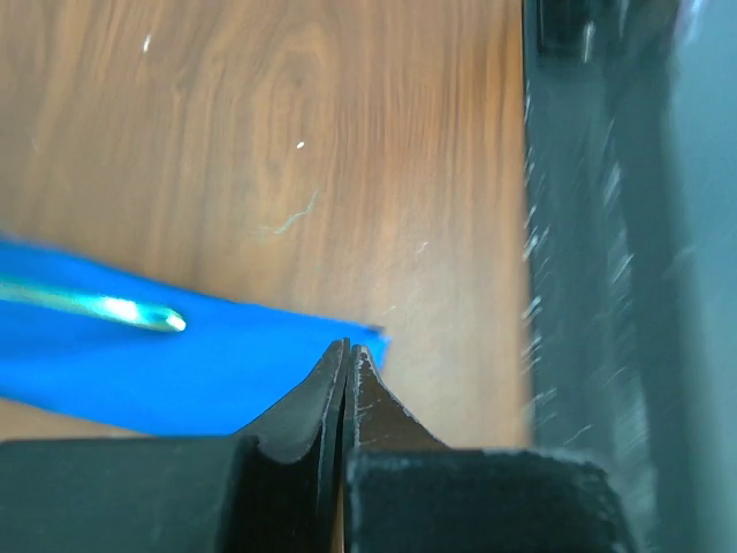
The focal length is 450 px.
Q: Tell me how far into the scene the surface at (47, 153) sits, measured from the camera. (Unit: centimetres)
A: It's 30.7 centimeters away.
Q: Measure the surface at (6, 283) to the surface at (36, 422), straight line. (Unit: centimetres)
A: Close to 8.3 centimeters.
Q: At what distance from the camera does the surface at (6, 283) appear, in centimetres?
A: It's 26.2 centimeters away.
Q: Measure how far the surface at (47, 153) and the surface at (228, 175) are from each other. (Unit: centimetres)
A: Close to 12.7 centimeters.
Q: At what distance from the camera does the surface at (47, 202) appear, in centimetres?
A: Approximately 29.6 centimeters.
